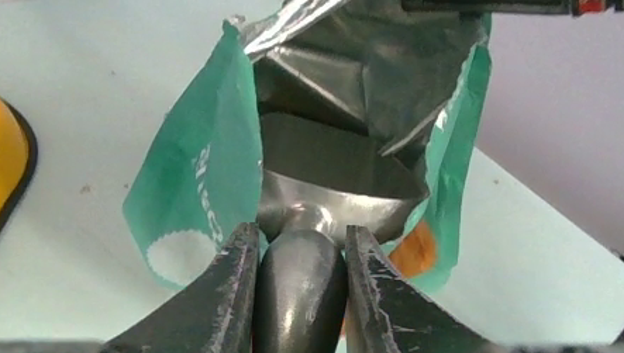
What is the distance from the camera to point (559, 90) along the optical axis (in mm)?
715

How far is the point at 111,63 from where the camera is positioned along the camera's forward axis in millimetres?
668

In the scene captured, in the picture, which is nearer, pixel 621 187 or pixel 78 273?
pixel 78 273

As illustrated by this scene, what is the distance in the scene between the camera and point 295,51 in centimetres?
21.7

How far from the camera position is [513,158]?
2.579ft

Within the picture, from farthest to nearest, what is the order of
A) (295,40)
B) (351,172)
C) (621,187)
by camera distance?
(621,187)
(295,40)
(351,172)

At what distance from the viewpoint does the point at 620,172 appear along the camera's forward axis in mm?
696

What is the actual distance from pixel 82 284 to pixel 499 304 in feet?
1.193

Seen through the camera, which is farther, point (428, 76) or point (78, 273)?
point (78, 273)

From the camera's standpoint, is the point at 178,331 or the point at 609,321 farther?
the point at 609,321

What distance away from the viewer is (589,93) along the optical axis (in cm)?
69.4

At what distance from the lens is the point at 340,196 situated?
182 millimetres

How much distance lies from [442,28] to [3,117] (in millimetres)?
416

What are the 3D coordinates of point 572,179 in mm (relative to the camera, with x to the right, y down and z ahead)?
(319, 3, 739)

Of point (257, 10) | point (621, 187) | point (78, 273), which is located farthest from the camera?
point (257, 10)

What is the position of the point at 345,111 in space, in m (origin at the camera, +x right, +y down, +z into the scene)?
(0.012, -0.023, 0.216)

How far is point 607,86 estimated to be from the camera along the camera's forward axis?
2.217 feet

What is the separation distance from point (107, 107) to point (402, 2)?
45.2 centimetres

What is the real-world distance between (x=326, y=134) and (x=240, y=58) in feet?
0.127

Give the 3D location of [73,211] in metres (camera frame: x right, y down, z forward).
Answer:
(-0.200, 0.029, 0.510)

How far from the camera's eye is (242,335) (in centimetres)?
8.3

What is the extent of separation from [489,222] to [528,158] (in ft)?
0.571

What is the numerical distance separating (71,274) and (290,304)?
1.359ft
